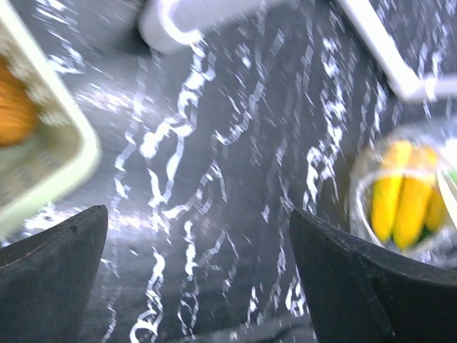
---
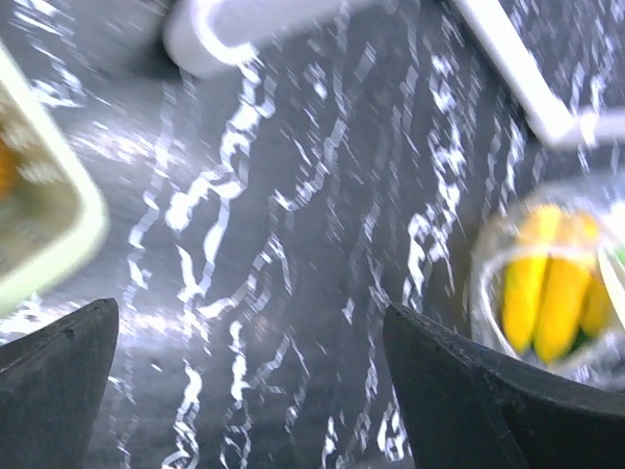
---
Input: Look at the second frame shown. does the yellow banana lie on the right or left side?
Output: right
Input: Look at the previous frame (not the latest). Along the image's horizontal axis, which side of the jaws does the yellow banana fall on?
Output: right
